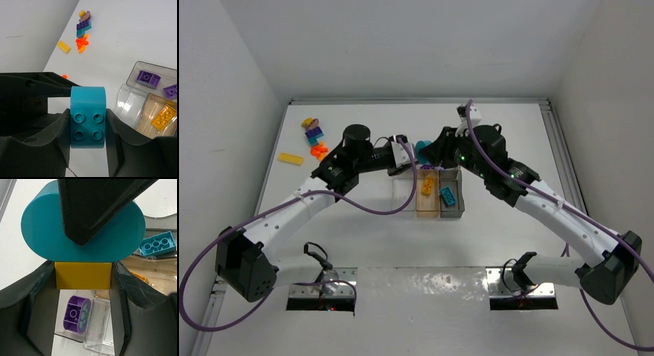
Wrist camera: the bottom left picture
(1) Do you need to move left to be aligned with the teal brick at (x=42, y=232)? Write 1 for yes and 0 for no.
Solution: 1
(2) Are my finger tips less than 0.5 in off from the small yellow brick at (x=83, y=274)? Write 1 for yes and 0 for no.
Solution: 0
